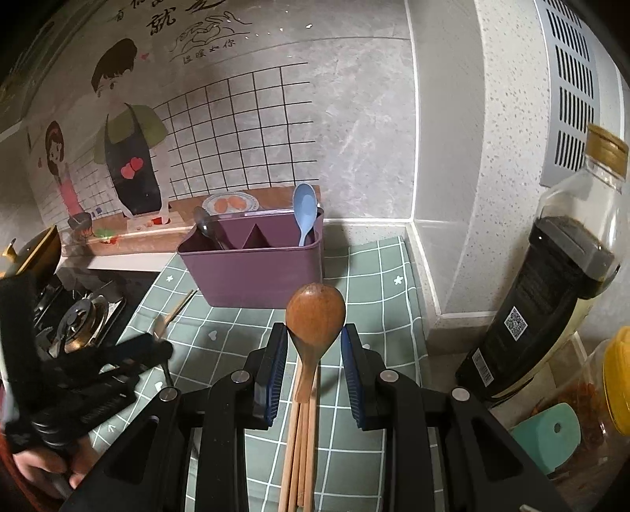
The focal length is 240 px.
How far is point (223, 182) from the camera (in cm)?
37.9
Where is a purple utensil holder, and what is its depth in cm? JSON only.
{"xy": [263, 271], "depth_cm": 28.4}
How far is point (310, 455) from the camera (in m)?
0.174
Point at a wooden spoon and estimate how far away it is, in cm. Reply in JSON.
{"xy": [315, 310], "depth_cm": 11.6}
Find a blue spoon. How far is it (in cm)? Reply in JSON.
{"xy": [305, 201], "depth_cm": 29.4}
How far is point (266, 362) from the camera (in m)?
0.083
